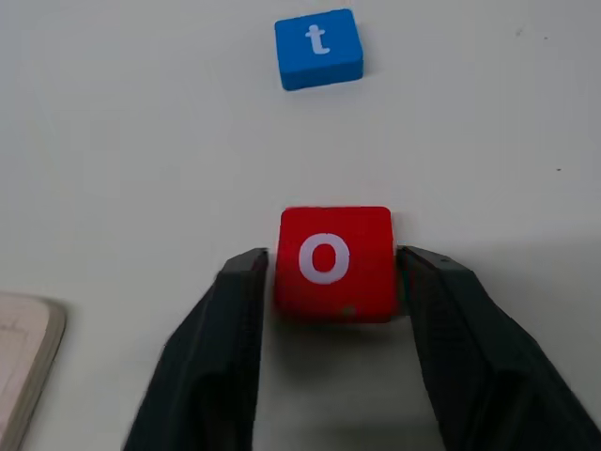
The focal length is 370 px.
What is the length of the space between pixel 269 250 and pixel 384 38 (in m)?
0.10

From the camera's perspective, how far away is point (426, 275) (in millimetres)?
82

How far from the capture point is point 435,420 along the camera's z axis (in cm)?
8.1

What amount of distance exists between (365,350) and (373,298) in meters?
0.01

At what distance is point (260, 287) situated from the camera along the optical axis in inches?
3.63

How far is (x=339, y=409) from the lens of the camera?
0.09 meters

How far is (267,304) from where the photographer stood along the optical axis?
101 millimetres

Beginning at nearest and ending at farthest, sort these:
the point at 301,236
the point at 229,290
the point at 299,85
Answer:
the point at 229,290
the point at 301,236
the point at 299,85

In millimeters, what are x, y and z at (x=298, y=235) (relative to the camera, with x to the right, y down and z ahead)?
(1, 3, 101)

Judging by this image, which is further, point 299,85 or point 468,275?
point 299,85

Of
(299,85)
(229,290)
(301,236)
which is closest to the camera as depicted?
(229,290)

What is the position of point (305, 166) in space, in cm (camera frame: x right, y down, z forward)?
(0.3, -1.9, 12.2)

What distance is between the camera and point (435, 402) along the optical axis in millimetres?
78

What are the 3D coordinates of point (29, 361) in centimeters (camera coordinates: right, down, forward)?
(-7.3, 3.7, 10.0)

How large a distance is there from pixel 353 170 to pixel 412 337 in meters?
0.05

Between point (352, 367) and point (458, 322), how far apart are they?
33 millimetres

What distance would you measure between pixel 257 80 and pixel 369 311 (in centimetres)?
9.8

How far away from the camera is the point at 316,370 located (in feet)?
0.30

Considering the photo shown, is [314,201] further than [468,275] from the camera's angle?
Yes

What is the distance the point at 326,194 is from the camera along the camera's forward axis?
11.6 cm

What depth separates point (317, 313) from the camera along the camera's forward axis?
9.4 cm

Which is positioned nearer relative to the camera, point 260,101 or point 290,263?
point 290,263
